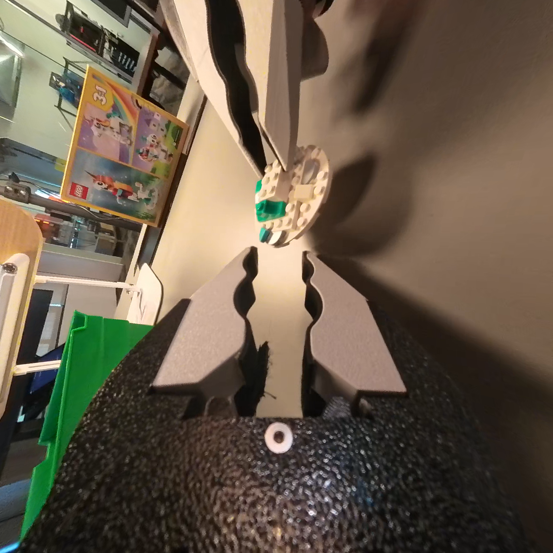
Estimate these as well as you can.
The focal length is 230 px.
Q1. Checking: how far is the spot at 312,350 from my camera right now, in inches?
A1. 2.9 inches.

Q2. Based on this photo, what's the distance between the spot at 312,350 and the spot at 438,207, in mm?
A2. 89 millimetres.

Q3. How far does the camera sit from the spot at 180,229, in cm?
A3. 35.6 centimetres.

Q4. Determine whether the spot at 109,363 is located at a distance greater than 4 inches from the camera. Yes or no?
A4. Yes.

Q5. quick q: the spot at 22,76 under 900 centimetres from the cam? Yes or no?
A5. Yes.

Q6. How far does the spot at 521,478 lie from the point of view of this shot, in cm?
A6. 7.4 centimetres.

